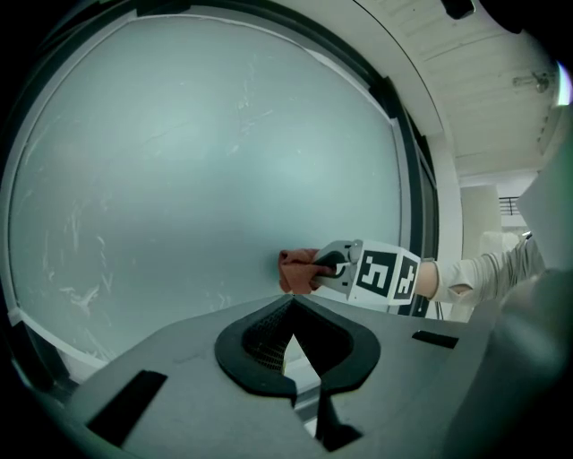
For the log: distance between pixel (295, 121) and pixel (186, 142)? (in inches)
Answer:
10.4
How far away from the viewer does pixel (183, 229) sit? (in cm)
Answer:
19.9
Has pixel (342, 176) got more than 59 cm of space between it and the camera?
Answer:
No
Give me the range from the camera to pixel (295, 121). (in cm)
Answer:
29.9
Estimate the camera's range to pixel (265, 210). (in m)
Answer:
0.267
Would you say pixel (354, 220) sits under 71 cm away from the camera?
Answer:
Yes
